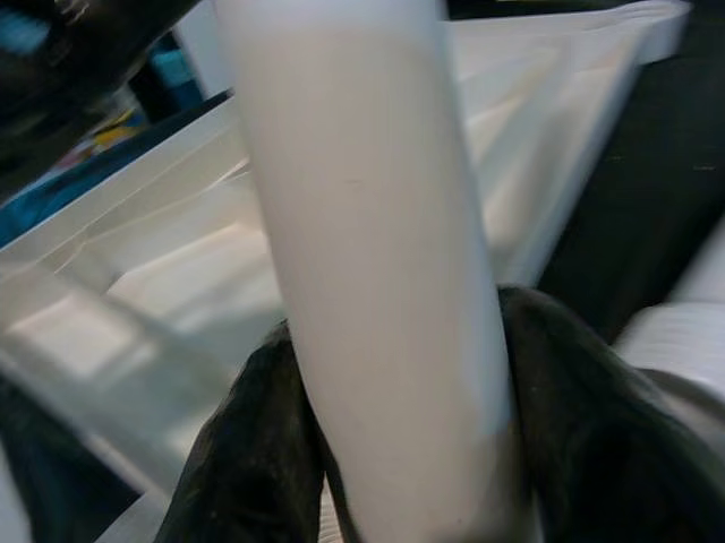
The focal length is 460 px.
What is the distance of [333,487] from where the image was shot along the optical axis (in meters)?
0.070

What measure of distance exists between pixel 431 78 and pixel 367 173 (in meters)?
0.016

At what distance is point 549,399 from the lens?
6.2 cm

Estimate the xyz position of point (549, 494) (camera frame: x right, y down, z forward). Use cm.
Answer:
(2.5, 3.1, 6.0)

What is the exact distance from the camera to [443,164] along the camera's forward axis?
2.48 inches

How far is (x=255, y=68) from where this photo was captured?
0.060 m

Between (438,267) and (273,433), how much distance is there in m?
0.031

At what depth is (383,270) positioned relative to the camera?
60 mm

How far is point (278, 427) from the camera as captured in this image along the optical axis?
0.198ft

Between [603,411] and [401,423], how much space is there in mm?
26

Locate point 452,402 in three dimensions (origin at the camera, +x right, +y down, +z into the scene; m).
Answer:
(0.012, 0.019, 0.063)

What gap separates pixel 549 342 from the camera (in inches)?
2.51

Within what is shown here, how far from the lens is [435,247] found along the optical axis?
6.1 centimetres

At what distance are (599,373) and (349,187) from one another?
0.041m

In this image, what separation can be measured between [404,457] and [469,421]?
0.034ft

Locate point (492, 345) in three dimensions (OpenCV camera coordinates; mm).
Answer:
(19, 12, 66)

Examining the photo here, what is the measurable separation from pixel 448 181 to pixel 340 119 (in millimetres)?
17

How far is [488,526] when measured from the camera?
6.5cm
